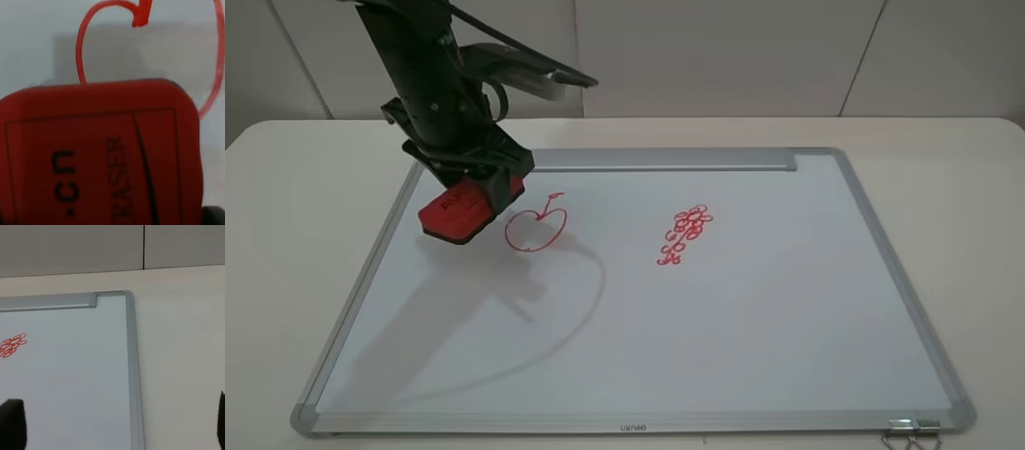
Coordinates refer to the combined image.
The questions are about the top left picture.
### The point at x=56, y=16: more than 400 mm from the lens or not? True or false?
False.

### Which is farther away in this picture, the point at x=212, y=131 or the point at x=154, y=146?
The point at x=212, y=131.

### What depth does the camera see the point at x=25, y=42 at in mm?
Approximately 178 mm.

